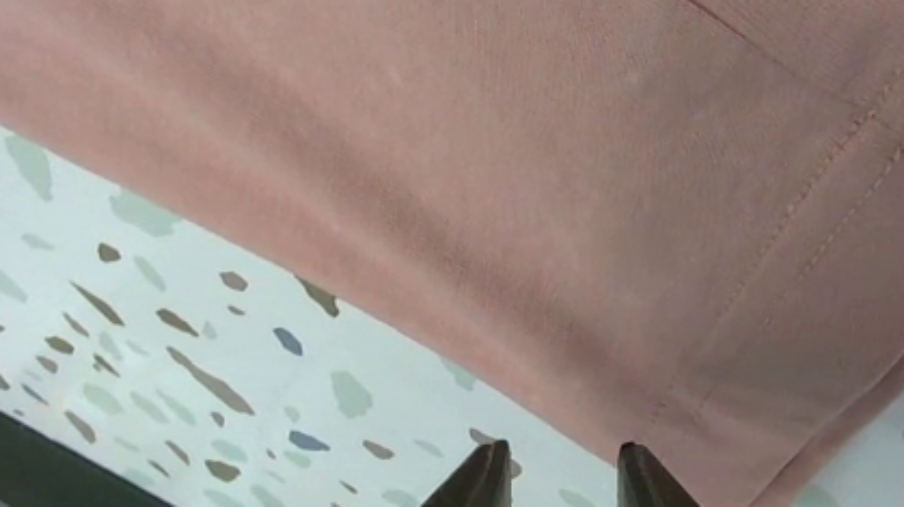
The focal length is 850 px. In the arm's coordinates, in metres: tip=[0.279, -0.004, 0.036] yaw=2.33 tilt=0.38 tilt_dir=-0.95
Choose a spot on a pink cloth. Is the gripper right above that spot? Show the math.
Pink cloth: at (685, 126)
Where the gripper would land: (609, 366)
Gap right in the image ≈ 0.009 m
Gap up in the image ≈ 0.056 m
Image right, in the arm's axes = (cos(yaw), sin(yaw)) = (cos(2.33), sin(2.33)) = (-0.688, 0.725)
Image up, in the arm's axes = (-sin(yaw), cos(yaw)) = (-0.725, -0.688)
Move = gap right * image right + gap up * image up = 0.009 * (-0.688, 0.725) + 0.056 * (-0.725, -0.688) = (-0.047, -0.032) m
Goal = tip + move = (0.279, -0.004) + (-0.047, -0.032) = (0.232, -0.036) m
Length of the move = sqrt((-0.047)^2 + (-0.032)^2) = 0.057 m
Lined up (within 0.02 m)? 0.057 >= 0.02, so no
